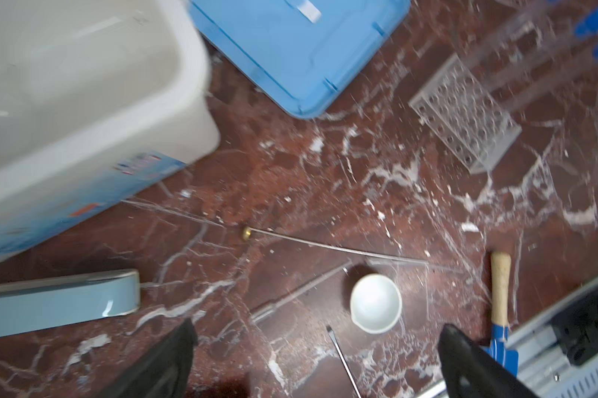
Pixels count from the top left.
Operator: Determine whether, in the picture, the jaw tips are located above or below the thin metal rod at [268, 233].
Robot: Below
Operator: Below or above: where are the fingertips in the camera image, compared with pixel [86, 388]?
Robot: Above
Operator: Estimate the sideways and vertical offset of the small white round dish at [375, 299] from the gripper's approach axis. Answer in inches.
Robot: Right by 3.1in / down by 6.5in
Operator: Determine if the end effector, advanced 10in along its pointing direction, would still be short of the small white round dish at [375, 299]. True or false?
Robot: False
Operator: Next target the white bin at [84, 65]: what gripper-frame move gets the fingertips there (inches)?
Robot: Left by 10.6in / up by 3.3in / forward by 10.7in
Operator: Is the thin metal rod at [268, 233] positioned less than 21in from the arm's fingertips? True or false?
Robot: True
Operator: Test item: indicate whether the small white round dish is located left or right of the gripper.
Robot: Right
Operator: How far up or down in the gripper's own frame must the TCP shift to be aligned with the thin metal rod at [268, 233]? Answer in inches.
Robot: Down by 3.6in
